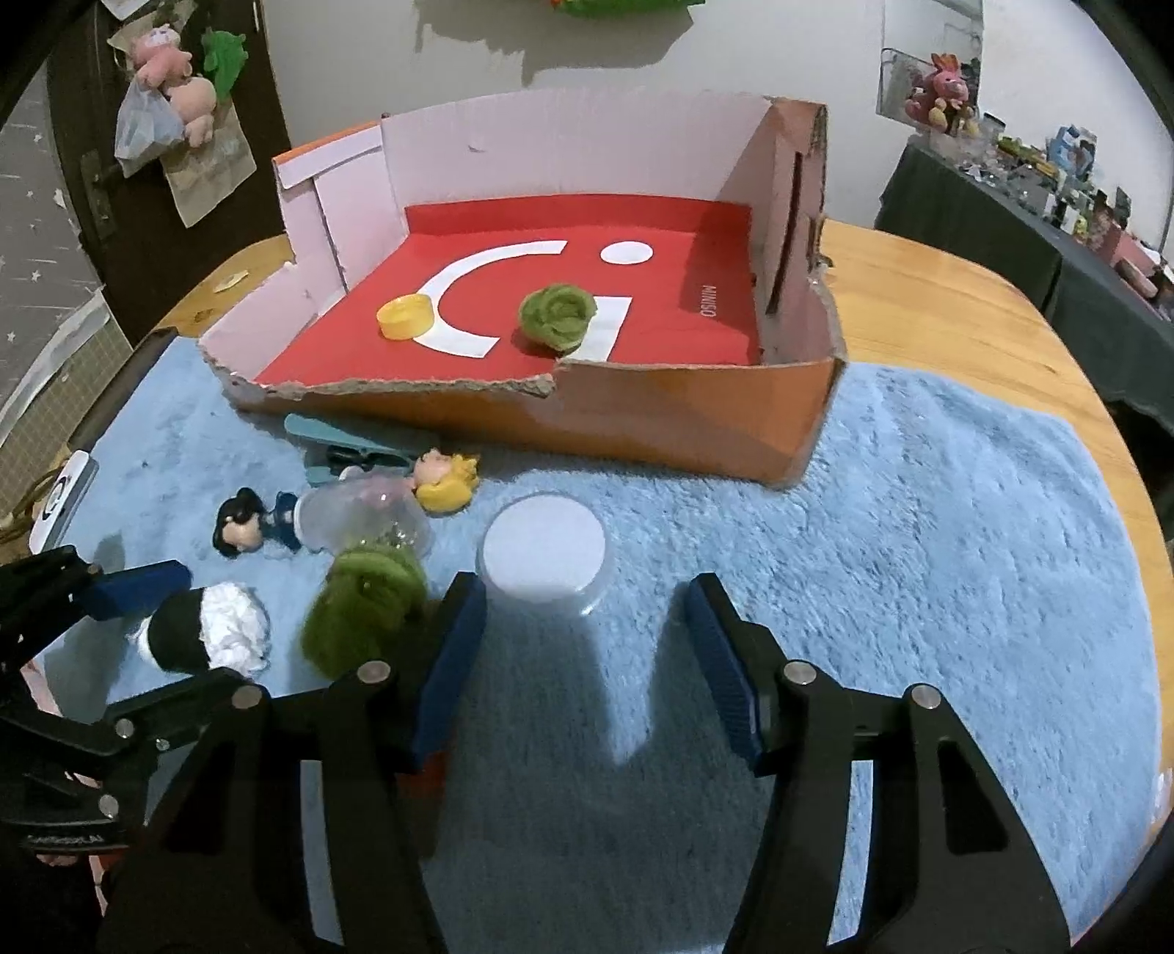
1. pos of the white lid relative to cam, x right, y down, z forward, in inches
(-0.4, 0.9, 5.0)
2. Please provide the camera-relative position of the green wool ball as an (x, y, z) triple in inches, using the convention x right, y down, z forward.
(-2.2, 1.4, 4.1)
